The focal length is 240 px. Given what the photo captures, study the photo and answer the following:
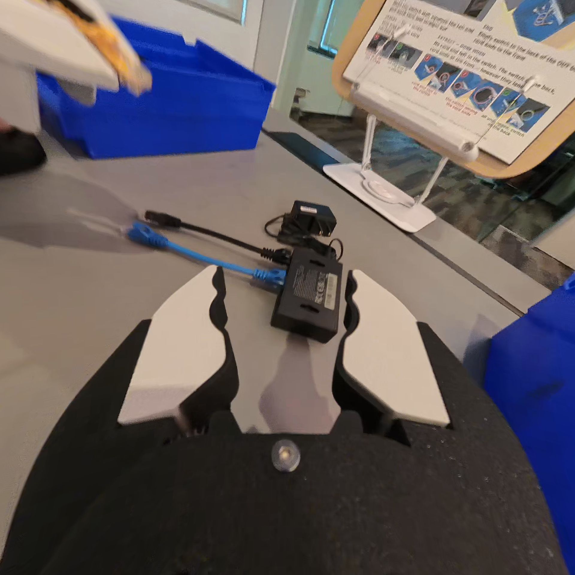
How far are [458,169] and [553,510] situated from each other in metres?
6.42

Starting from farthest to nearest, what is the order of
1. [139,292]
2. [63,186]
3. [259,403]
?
[63,186], [139,292], [259,403]

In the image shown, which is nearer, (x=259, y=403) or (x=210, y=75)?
(x=259, y=403)

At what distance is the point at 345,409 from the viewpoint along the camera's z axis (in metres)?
0.07

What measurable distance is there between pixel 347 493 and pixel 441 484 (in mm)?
18

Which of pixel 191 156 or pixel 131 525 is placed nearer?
pixel 131 525

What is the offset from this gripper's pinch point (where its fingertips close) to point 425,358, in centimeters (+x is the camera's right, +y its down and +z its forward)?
(4.3, 3.2, -6.8)

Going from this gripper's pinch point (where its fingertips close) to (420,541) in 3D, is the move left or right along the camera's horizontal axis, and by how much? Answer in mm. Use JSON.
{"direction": "right", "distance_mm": 22}

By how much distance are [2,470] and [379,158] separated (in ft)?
14.27

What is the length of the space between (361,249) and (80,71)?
0.999ft

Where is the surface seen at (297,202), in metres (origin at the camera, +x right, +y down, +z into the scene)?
(0.014, -0.113, 0.320)

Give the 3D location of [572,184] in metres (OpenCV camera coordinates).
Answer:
(4.658, -1.682, 3.944)

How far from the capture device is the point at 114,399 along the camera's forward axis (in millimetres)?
61

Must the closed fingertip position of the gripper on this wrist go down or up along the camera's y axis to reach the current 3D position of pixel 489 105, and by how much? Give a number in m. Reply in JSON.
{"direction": "up", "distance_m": 0.222}

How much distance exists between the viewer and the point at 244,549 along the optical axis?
38mm

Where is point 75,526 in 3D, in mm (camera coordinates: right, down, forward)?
(-35, 39, 40)

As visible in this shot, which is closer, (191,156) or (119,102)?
(119,102)

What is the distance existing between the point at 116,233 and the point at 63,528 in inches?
9.34

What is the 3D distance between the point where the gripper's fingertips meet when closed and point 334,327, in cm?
8.1

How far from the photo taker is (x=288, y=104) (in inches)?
126.38

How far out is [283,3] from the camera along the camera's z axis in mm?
2442

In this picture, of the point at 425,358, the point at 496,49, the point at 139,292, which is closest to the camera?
the point at 425,358

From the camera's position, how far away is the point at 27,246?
189 mm

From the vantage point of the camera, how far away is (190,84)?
29.2 centimetres

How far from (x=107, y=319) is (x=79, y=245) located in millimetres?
82

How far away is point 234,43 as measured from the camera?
8.629 feet

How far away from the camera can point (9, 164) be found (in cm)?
22.6
